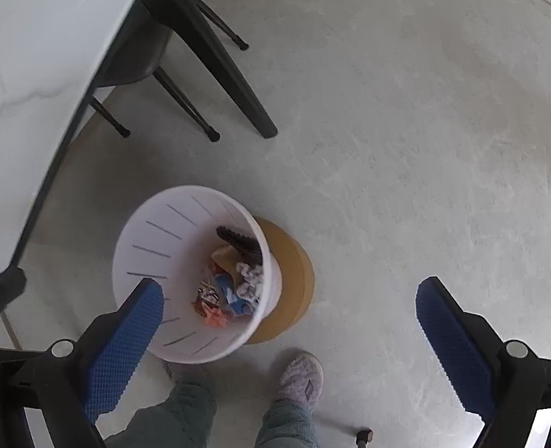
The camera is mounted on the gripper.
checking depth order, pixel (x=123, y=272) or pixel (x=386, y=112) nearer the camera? pixel (x=123, y=272)
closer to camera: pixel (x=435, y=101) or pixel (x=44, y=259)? pixel (x=435, y=101)
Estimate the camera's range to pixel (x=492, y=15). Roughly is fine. 930 millimetres
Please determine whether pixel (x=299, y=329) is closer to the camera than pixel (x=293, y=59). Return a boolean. true
